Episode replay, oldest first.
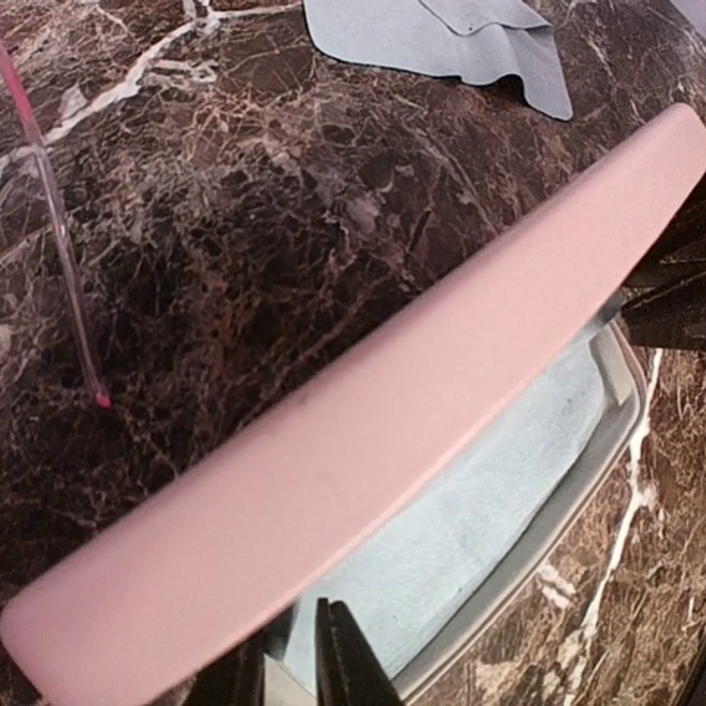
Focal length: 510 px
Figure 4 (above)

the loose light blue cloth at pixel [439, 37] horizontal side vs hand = right
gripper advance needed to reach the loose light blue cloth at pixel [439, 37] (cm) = 14.7
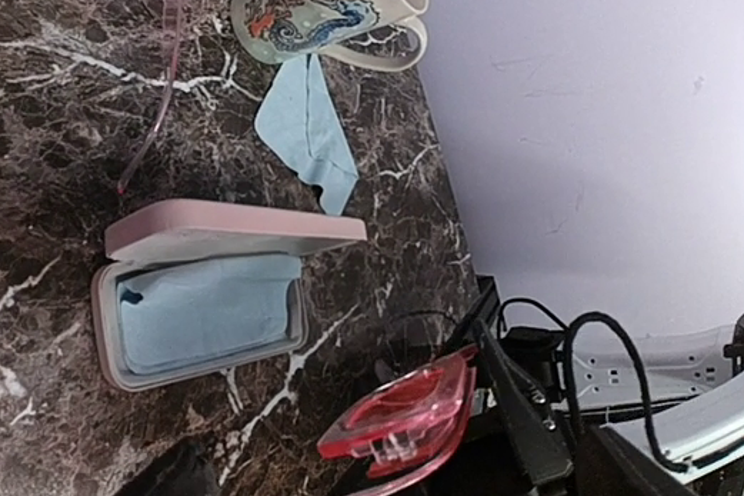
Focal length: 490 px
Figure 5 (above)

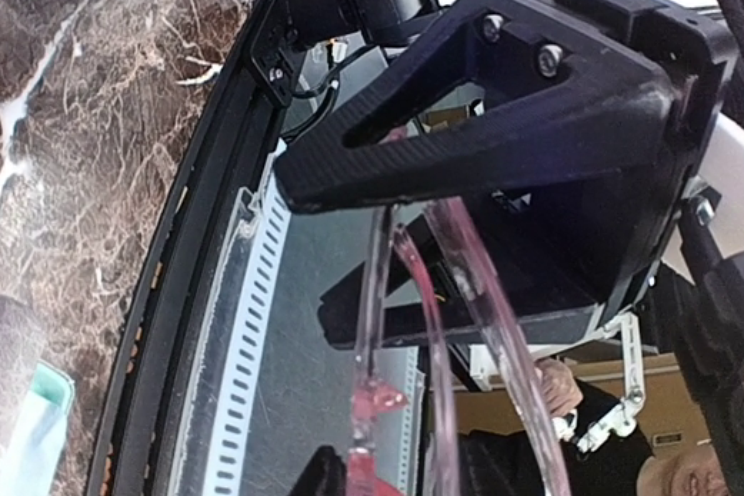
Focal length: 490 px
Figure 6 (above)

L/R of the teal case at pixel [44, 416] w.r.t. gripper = left
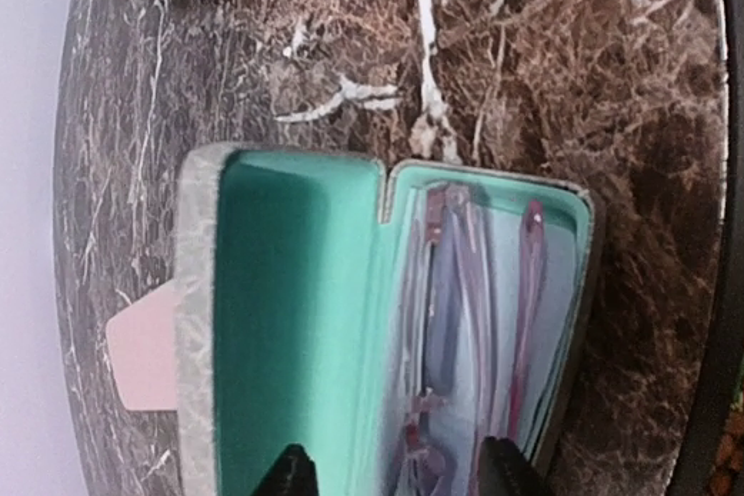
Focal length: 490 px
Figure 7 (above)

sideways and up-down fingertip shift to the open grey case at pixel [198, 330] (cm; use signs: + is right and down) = [-4.7, -1.7]
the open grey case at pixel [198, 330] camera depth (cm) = 10.5
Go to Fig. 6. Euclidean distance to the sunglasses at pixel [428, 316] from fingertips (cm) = 3.9
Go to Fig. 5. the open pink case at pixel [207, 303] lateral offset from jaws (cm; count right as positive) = -11.5
